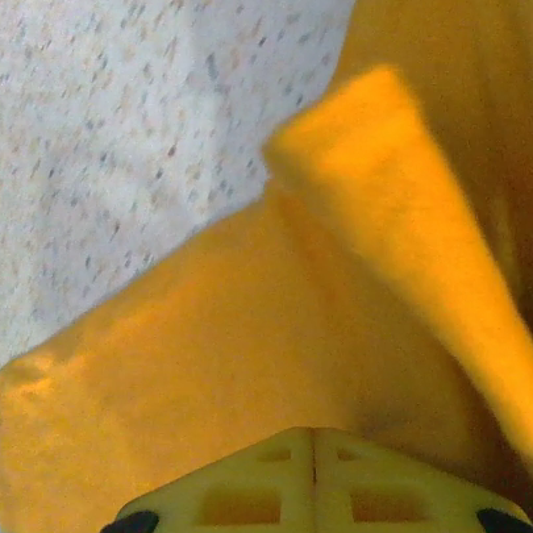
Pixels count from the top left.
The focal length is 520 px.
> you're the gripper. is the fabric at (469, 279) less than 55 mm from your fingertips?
yes
